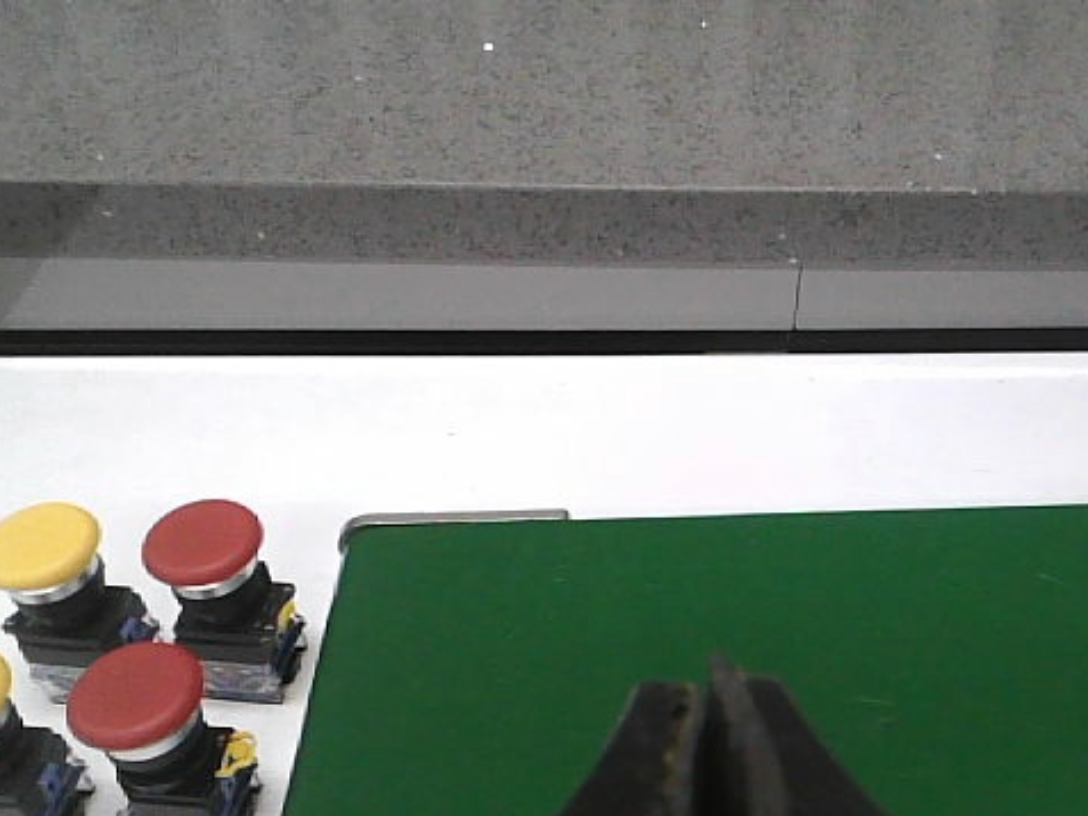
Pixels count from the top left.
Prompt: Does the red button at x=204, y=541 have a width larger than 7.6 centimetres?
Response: no

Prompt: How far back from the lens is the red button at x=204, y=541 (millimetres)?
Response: It's 376 millimetres away.

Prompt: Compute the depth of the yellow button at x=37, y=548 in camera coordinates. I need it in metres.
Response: 0.372 metres.

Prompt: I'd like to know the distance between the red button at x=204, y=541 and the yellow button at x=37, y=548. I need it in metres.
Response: Just about 0.053 metres.

